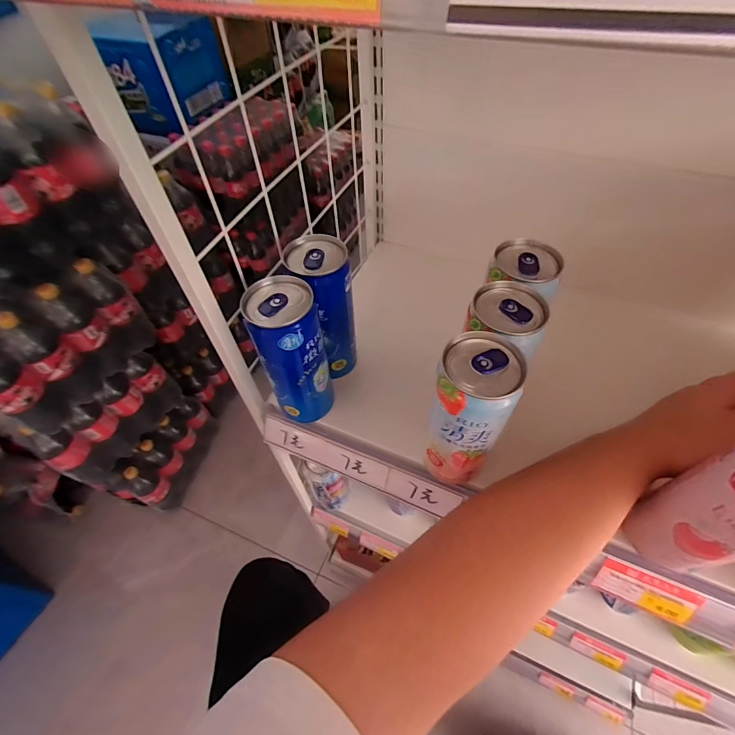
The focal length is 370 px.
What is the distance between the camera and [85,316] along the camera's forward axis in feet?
2.488

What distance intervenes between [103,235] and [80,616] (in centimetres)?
98.6

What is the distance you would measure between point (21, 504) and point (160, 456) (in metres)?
0.358

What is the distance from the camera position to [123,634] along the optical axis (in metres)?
1.042

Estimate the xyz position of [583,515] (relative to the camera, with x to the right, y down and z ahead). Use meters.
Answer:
(0.146, 0.100, 0.254)

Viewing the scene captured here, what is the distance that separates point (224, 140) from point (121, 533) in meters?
1.141

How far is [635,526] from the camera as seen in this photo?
302 mm

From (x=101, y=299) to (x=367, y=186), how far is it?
24.32 inches

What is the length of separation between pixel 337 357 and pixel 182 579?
107.6 centimetres

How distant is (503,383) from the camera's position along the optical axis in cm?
23.2

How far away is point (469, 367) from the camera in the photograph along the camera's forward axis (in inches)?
9.34

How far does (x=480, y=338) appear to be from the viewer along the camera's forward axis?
0.817 ft

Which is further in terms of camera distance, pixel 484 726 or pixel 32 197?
pixel 484 726

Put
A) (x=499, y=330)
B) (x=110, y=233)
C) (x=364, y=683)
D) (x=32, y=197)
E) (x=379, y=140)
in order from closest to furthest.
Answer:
(x=364, y=683) < (x=499, y=330) < (x=379, y=140) < (x=32, y=197) < (x=110, y=233)

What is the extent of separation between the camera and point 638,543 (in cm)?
30.0

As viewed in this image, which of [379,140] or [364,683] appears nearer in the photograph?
[364,683]

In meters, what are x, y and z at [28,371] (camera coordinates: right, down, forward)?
(-0.629, 0.008, 0.694)

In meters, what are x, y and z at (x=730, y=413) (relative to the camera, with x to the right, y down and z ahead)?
(0.268, 0.034, 0.277)

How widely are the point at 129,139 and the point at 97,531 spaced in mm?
1276

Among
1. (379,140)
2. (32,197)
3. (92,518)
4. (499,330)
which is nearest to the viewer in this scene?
(499,330)

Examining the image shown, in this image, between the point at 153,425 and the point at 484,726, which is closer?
the point at 484,726

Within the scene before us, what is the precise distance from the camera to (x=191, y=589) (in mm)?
1113

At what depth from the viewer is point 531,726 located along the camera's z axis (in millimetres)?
815
